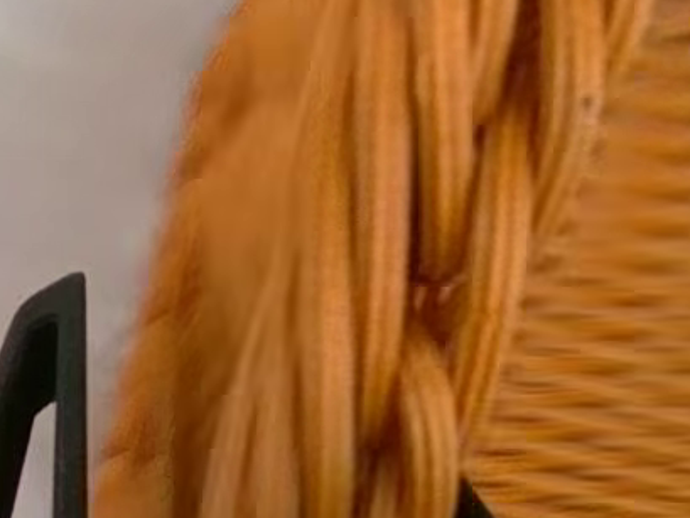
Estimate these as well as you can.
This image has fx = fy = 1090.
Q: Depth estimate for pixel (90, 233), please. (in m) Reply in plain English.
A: The z-distance from the camera to pixel (90, 233) is 0.167 m.
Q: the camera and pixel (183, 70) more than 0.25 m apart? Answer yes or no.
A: no
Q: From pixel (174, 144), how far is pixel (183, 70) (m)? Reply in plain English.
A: The actual distance between pixel (174, 144) and pixel (183, 70) is close to 0.011 m.
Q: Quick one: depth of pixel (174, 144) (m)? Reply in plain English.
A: In camera coordinates, pixel (174, 144) has a depth of 0.171 m.
